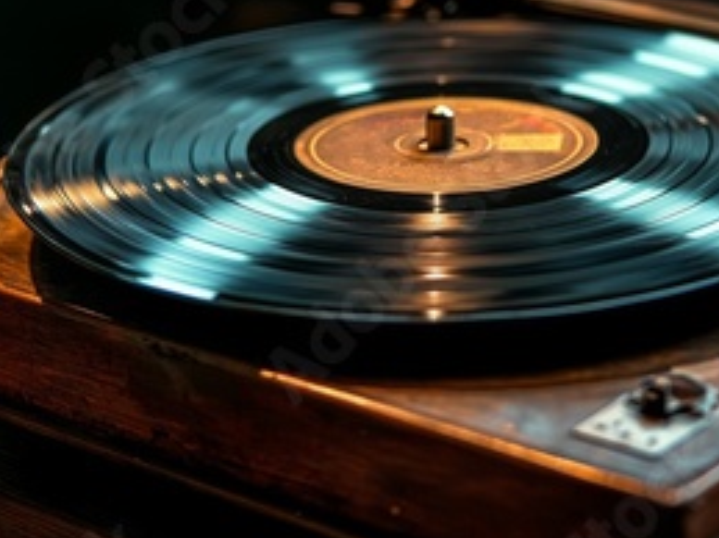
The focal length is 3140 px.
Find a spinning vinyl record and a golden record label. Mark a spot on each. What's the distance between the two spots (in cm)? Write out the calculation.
Spinning vinyl record: at (445, 170), depth ≈ 104.9 cm
Golden record label: at (467, 156), depth ≈ 106.3 cm
Offset across the image ≈ 0.9 cm
Depth offset = 106.3 - 104.9 = 1.4 cm
Straight-line distance = √(offset across the image² + depth offset²) = √(0.9² + 1.4²) = 1.7 cm
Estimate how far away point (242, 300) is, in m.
0.929
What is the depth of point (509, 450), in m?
0.880
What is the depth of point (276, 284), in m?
0.942
